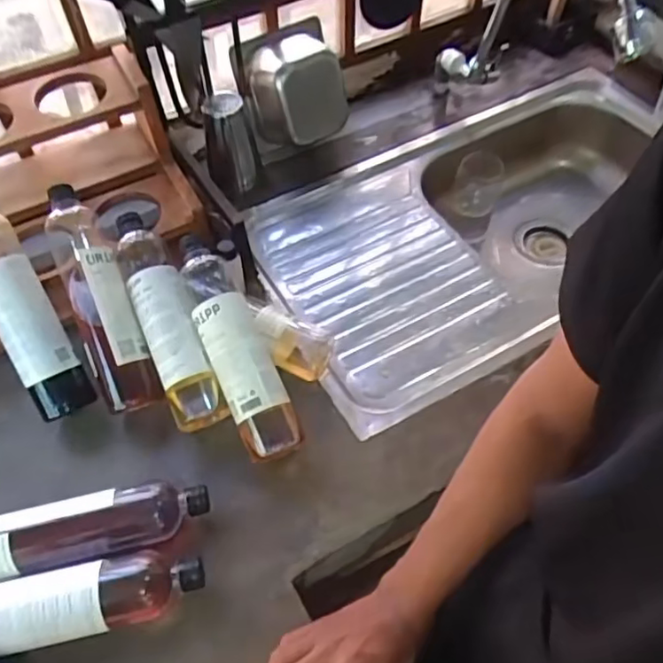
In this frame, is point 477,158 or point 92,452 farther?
point 477,158

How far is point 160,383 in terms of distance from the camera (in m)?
0.700

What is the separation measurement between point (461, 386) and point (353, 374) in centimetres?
13.7

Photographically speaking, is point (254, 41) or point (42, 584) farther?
point (254, 41)

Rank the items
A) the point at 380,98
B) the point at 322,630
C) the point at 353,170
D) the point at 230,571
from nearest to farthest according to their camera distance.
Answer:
1. the point at 322,630
2. the point at 230,571
3. the point at 353,170
4. the point at 380,98

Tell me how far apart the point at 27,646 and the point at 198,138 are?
2.431ft

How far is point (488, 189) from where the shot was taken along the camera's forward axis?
3.521 ft

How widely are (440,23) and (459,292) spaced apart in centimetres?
57.6

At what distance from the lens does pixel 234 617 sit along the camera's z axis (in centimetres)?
58.6

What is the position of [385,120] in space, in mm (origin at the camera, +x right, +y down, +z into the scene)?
(94, -369, 1066)

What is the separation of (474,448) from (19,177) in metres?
0.783

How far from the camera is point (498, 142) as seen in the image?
108.1cm

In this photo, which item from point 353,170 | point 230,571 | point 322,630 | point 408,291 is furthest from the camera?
point 353,170

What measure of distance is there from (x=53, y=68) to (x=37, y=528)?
0.591 meters

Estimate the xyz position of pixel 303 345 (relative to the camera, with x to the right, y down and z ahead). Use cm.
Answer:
(-3.5, 1.7, 74.9)

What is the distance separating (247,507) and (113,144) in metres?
0.572

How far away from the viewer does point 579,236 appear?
38.5 centimetres

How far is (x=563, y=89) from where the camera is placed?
1127mm

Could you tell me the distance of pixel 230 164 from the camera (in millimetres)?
982

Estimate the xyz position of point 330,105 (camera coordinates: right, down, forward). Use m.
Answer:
(-0.002, -0.383, 1.034)

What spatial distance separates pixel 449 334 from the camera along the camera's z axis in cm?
81.6

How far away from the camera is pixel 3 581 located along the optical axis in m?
0.580

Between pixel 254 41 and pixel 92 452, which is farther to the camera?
pixel 254 41
